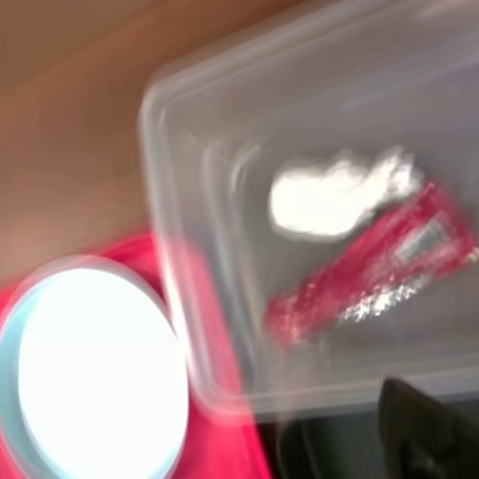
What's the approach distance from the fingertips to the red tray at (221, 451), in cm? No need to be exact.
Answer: 15 cm
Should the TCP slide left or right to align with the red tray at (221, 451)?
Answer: right
